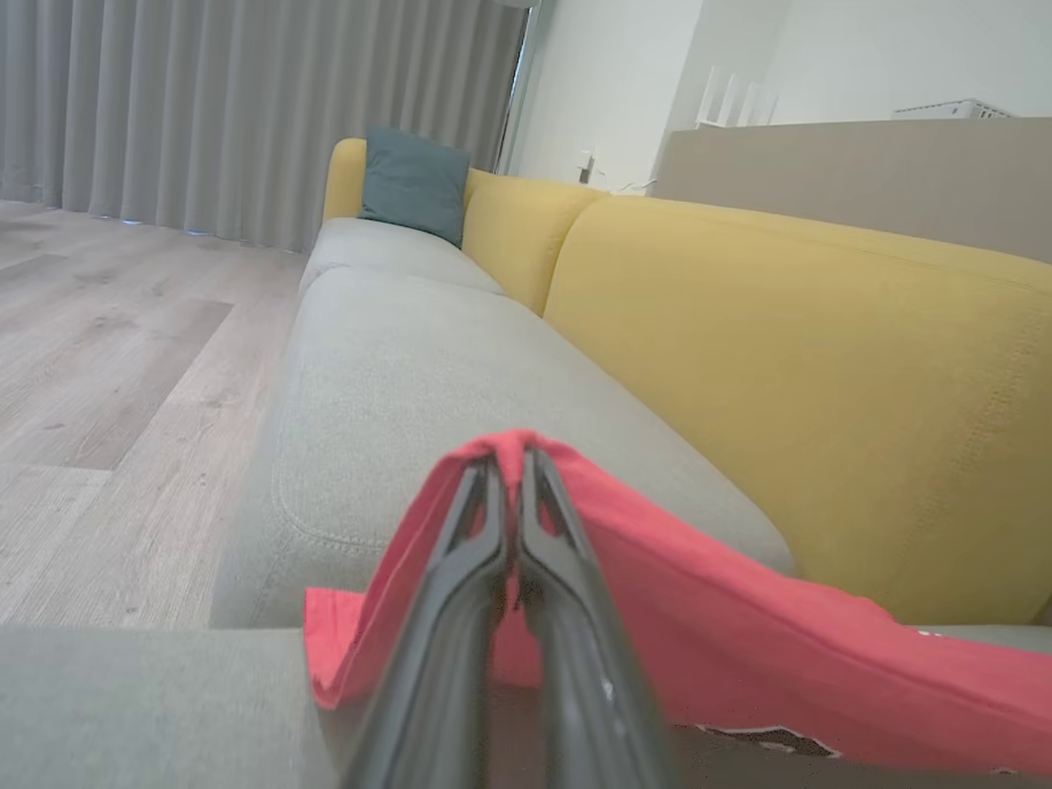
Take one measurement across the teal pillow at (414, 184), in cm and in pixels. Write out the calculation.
Physical size ≈ 43.6 cm
Edge pixels: (366, 170), (462, 199)
Size in pixels = √((462 - 366)² + (199 - 170)²) = 100 px
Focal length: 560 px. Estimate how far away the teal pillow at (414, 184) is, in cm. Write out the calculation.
Distance = focal length · physical size / size in pixels = 560 · 43.6 / 100 = 244.2 cm
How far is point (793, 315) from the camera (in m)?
0.71
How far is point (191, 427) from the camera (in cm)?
118.6
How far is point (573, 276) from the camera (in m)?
1.36
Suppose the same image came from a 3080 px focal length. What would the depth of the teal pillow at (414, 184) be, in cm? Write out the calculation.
Distance = focal length · physical size / size in pixels = 3080 · 43.6 / 100 = 1342.9 cm
